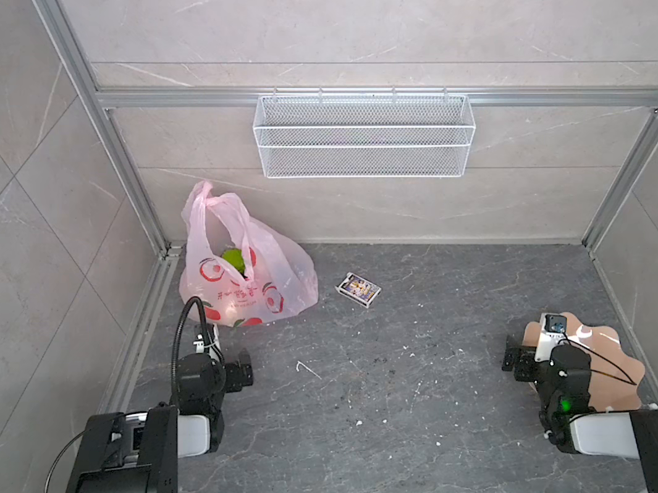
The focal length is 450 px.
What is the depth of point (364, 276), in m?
1.147
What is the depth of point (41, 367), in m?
0.799
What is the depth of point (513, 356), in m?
0.872
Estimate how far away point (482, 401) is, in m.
0.942
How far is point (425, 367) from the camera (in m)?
0.992
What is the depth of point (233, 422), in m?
0.911
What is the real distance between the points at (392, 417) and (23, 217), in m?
0.761
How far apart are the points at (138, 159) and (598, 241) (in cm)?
121.4
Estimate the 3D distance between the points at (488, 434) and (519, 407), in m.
0.093
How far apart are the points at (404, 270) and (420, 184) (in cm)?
22.4
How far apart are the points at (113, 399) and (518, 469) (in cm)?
85.8
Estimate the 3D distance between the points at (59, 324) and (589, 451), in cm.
93.9
